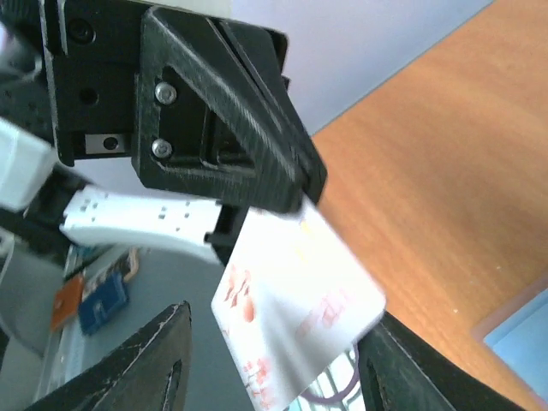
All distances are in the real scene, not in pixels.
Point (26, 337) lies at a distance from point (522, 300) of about 899 mm.
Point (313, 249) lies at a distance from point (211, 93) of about 54 mm.
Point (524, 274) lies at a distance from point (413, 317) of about 110 mm.
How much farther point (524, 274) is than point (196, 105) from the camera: 196 mm.
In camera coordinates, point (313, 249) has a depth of 89 mm.
